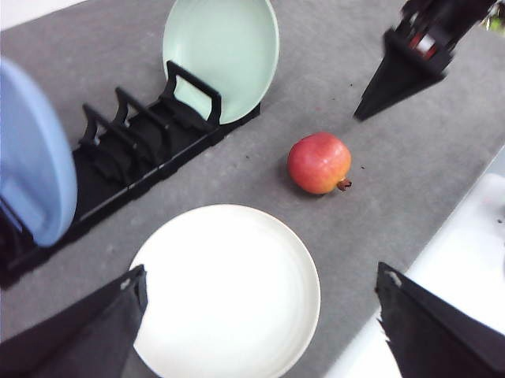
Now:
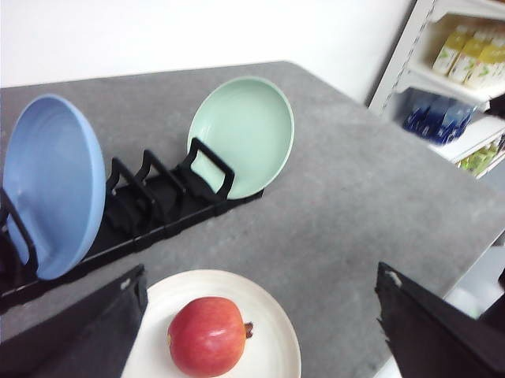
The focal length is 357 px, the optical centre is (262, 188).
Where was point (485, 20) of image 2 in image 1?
out of view
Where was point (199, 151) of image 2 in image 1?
[178, 76]
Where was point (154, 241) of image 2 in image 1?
[151, 184]
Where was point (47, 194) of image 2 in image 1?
[23, 159]
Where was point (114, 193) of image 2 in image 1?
[97, 142]
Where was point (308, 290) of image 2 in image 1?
[321, 206]
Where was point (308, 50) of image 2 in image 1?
out of view
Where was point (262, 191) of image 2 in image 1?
[258, 107]
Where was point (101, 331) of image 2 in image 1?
on the gripper
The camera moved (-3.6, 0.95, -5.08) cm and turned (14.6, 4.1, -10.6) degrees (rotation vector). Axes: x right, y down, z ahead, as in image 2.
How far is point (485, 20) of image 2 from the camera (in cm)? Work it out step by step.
In image 1: out of view, so can't triangulate
Depth by eye ≈ 147.7 cm
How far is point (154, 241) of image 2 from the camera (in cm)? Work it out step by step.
In image 1: (151, 184)
Lens distortion: small
Corrected for the turn = (151, 184) rotated by (-14.6, -4.1, 10.6) degrees = (114, 253)
Parallax in x = 114 - 154 = -40 px
Pixels from centre = 114 - 262 = -148 px
Depth = (focal length · move right - pixels from centre · move ahead) / parallax = (357 · (-3.6) - (-148) · (-5.08)) / (-40) = (-1285.2 - 751.84) / (-40) = -2037.04 / (-40) = 50.9 cm
